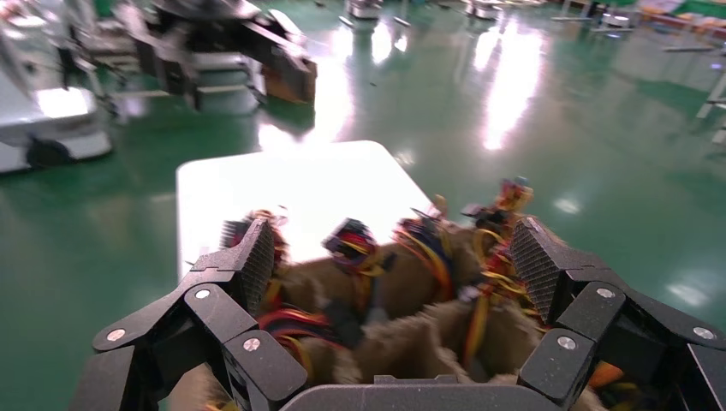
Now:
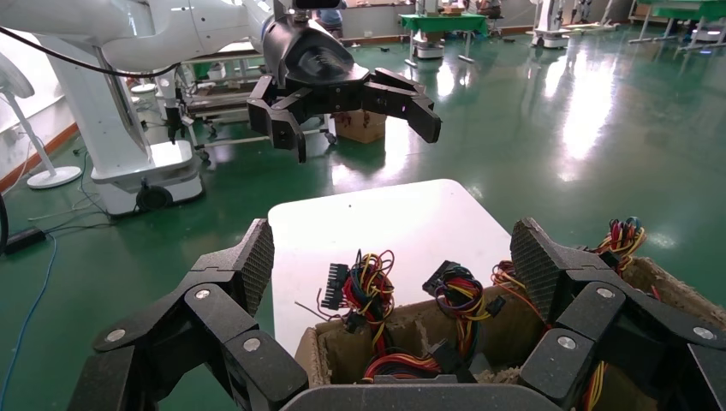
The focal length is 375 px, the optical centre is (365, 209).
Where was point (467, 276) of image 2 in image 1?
[361, 232]
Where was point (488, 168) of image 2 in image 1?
[417, 134]
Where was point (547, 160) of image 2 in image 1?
[472, 128]
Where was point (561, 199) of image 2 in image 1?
[482, 166]
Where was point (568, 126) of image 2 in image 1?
[493, 96]
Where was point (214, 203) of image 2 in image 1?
[125, 161]
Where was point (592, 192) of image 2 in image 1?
[510, 160]
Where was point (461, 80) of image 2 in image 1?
[396, 44]
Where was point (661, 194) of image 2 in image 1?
[567, 164]
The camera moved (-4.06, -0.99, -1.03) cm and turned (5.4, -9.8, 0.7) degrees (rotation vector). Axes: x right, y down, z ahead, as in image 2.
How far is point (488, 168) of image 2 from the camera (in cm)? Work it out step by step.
Match in image 1: (417, 134)
Lens distortion: small
Corrected for the turn = (417, 134) rotated by (-5.4, 9.8, -0.7) degrees = (483, 167)
Parallax in x = 483 - 488 = -5 px, too small to triangulate
Estimated depth: about 255.6 cm
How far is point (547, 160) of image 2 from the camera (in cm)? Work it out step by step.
Match in image 1: (472, 128)
Lens distortion: small
Corrected for the turn = (472, 128) rotated by (-5.4, 9.8, -0.7) degrees = (542, 159)
Parallax in x = 542 - 547 = -5 px, too small to triangulate
Estimated depth: about 264.0 cm
